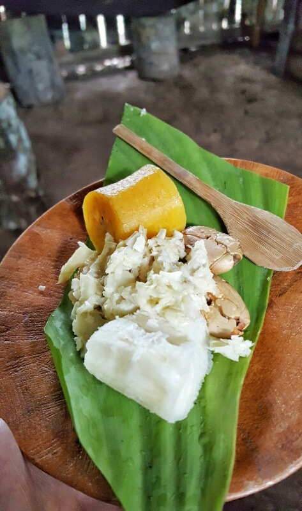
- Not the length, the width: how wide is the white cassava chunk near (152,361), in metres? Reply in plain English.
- Width-wise, the white cassava chunk near (152,361) comes in at 0.068 metres.
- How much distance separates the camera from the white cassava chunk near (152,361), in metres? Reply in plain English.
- The white cassava chunk near (152,361) sits 0.294 metres from the camera.
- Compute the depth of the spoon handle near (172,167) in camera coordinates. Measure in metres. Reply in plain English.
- Seen from the camera, the spoon handle near (172,167) lies at a depth of 0.408 metres.
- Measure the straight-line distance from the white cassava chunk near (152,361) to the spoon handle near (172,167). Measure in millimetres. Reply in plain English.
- The direct distance between the white cassava chunk near (152,361) and the spoon handle near (172,167) works out to 169 millimetres.
